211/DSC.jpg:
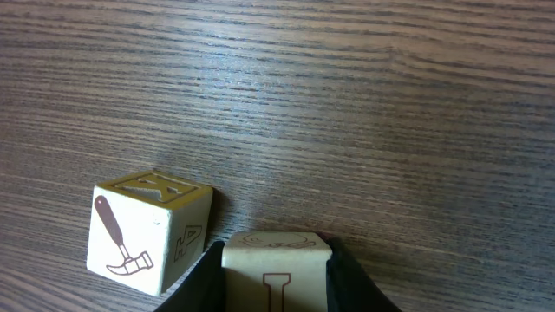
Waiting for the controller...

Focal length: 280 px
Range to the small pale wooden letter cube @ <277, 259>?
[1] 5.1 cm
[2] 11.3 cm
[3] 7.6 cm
3
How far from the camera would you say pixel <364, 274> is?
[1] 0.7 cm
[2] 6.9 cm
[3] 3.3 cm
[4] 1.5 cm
2
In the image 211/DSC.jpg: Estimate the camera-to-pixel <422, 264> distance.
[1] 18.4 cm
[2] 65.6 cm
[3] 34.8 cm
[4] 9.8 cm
4
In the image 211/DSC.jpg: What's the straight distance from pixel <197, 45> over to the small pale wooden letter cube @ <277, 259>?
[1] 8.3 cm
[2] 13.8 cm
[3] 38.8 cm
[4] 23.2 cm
1
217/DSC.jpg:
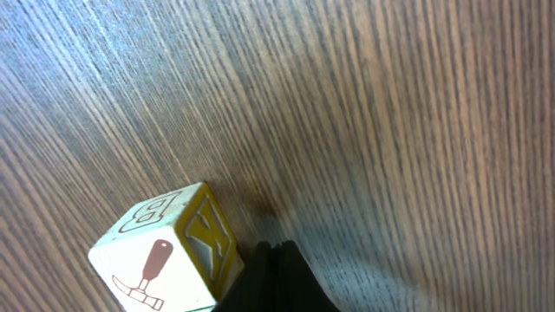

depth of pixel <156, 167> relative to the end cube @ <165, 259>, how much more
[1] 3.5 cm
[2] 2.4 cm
2
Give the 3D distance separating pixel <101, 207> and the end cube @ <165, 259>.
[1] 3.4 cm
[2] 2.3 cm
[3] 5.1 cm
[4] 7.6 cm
3
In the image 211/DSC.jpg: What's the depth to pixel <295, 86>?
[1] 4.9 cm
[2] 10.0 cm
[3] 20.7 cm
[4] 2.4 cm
2
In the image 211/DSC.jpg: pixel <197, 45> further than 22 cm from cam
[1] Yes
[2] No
2
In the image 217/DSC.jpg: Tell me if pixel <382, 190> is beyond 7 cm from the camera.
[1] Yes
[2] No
1
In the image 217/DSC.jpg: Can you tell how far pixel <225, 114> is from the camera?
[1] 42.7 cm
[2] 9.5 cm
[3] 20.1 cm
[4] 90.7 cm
2
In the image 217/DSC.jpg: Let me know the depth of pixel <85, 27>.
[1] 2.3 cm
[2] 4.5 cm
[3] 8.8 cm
3
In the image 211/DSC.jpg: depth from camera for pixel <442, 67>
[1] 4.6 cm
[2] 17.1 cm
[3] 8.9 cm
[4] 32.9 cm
3
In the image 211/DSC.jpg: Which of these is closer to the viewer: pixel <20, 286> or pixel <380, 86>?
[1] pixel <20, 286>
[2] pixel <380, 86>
2
